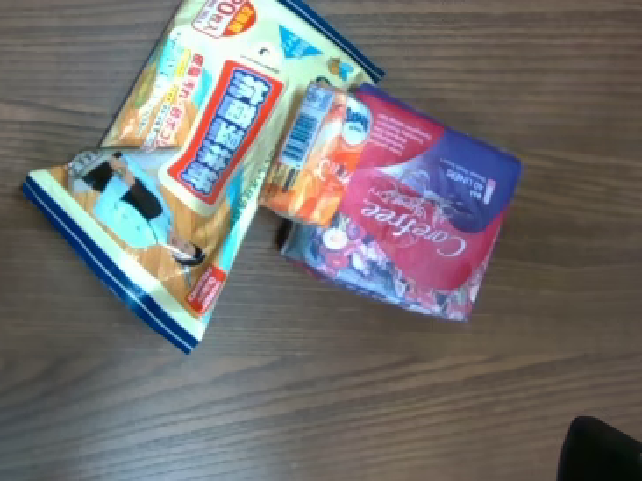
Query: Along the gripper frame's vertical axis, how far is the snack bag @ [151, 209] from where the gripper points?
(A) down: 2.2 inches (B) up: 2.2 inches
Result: (A)
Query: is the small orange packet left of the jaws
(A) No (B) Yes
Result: (A)
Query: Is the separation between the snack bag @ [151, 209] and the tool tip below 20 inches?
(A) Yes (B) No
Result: (A)
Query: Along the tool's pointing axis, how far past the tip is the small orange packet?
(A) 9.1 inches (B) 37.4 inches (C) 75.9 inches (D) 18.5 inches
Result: (A)
